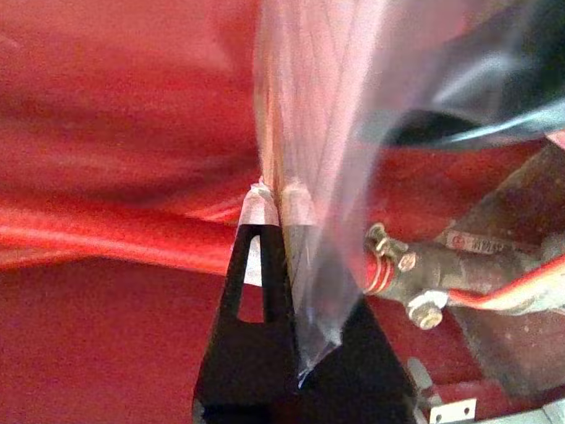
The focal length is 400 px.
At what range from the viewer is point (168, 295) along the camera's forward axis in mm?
250

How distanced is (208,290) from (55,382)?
105 millimetres

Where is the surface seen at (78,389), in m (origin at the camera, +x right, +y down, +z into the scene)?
(-0.103, 0.090, 0.194)

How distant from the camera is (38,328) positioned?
0.663 ft

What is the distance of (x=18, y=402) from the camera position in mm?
178

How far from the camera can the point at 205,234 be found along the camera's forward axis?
0.175 m

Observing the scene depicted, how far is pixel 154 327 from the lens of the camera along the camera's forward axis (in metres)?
0.234

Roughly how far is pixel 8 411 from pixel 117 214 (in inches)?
4.28

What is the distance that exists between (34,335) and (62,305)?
0.021m

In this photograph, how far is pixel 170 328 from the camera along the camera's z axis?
0.782 ft

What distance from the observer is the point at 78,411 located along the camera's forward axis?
7.42 inches

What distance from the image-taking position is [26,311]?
0.671 feet

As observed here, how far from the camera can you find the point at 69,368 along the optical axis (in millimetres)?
198

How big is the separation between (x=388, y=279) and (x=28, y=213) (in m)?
0.159

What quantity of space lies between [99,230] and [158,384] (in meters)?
0.106

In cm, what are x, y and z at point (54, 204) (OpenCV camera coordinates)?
(-8.9, -0.3, 15.1)

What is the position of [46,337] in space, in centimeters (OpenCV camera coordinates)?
(-12.5, 6.6, 20.1)

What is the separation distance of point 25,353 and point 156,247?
0.100 metres
